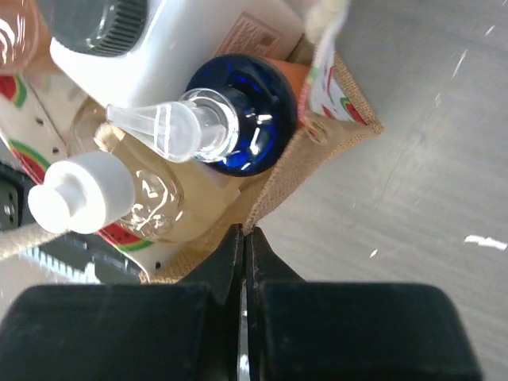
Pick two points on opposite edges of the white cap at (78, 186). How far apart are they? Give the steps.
Actual size ~ 2.9 cm
Edges: (69, 158), (94, 232)
Apparent size = sqrt((94 - 69)**2 + (232 - 158)**2) = 78 px
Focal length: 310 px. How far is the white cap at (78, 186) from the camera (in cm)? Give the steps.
Depth = focal length * actual size / apparent size = 310 * 2.9 / 78 = 11.5 cm
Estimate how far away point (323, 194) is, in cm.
28.8
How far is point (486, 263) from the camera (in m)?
0.272
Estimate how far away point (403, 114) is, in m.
0.245
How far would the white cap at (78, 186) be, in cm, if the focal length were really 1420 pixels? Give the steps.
Depth = focal length * actual size / apparent size = 1420 * 2.9 / 78 = 52.8 cm
